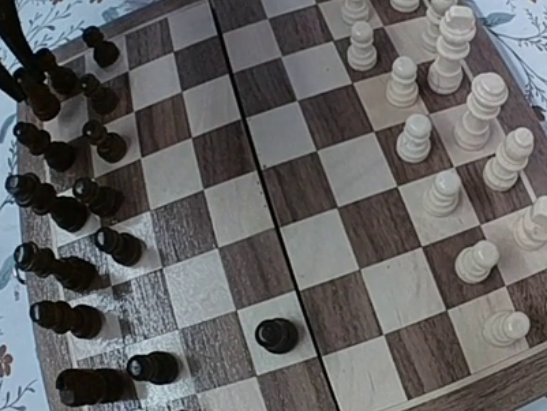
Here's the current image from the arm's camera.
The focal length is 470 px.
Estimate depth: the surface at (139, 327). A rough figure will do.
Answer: approximately 0.21 metres
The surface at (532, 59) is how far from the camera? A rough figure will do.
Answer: approximately 0.25 metres
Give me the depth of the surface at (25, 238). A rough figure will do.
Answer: approximately 0.24 metres
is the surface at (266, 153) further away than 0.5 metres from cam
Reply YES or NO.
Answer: NO
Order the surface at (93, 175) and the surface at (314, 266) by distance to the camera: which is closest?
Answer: the surface at (314, 266)
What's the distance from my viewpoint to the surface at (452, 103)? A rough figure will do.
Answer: approximately 0.22 metres
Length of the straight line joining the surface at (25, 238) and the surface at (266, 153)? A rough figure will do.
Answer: approximately 0.15 metres
